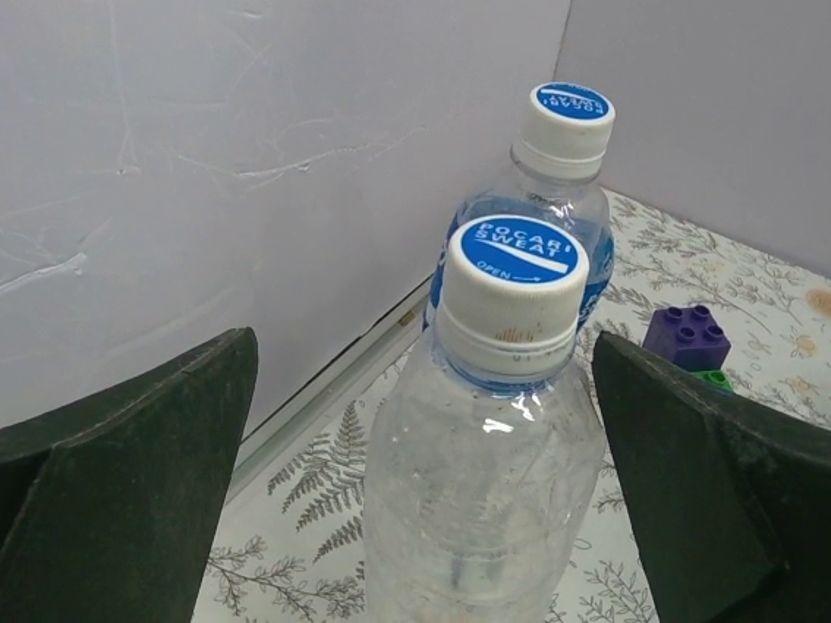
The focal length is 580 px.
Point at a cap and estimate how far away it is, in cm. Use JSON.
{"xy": [562, 142], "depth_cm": 18.7}
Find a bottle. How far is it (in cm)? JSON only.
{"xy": [487, 450], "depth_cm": 14.8}
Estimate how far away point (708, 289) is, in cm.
46.2
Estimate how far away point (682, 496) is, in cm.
9.8
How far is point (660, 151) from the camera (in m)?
0.527
